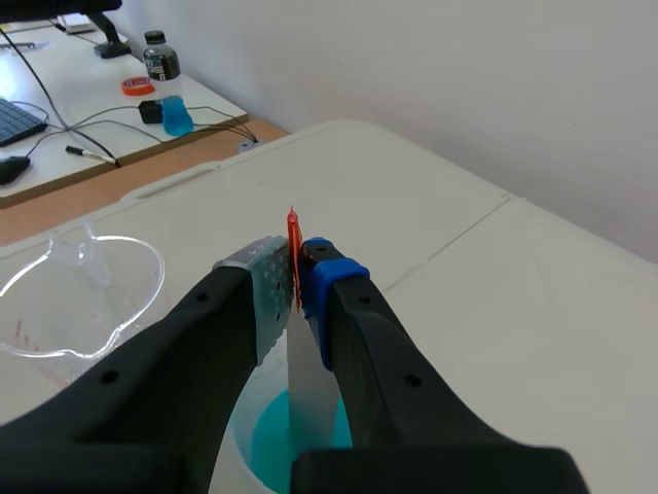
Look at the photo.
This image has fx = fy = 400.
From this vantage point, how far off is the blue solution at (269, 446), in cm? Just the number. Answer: 23.7
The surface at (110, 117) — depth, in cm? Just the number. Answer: 100.8
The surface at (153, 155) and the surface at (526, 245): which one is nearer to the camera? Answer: surface at (526, 245)
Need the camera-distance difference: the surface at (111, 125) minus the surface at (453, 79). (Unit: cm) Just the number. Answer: 39.2
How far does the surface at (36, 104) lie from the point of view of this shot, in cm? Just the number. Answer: 105.0
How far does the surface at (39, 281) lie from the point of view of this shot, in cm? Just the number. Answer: 25.3
